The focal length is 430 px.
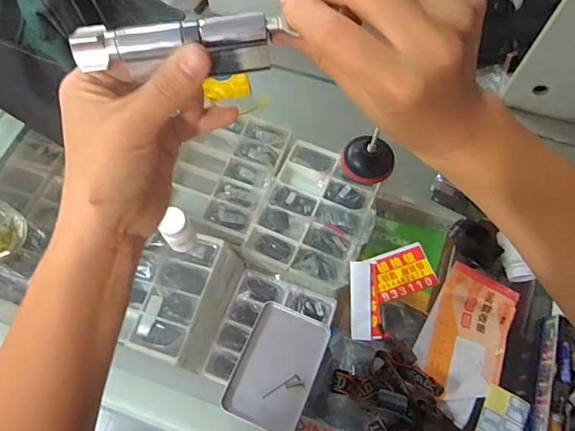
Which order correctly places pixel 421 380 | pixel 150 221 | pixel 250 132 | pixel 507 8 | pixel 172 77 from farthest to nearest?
1. pixel 507 8
2. pixel 250 132
3. pixel 421 380
4. pixel 150 221
5. pixel 172 77

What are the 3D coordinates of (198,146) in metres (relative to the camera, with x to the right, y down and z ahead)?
(-0.166, -0.130, 0.805)

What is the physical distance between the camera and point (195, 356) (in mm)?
666

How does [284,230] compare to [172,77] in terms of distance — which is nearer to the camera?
[172,77]

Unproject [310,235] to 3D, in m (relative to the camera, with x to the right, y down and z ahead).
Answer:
(0.039, 0.035, 0.733)

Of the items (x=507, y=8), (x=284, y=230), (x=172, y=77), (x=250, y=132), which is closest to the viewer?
(x=172, y=77)

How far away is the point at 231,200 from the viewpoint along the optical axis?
766 mm

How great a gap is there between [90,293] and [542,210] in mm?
251

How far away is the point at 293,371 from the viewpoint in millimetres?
497

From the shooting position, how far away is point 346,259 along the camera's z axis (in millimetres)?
713

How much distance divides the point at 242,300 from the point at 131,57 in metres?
0.582

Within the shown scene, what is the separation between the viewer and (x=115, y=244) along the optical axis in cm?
22.4

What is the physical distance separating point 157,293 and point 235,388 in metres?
0.231

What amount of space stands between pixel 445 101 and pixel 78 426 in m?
0.277

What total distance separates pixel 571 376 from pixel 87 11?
0.678 metres

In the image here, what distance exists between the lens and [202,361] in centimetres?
69.3

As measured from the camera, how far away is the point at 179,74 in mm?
202

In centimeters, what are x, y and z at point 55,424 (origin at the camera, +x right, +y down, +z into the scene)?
(-13.2, 11.9, 24.2)

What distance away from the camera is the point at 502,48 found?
186.3 centimetres

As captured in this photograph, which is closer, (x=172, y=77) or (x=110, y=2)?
(x=172, y=77)

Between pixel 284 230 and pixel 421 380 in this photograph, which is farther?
pixel 284 230

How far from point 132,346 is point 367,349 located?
368 millimetres

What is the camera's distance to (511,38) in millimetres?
1838
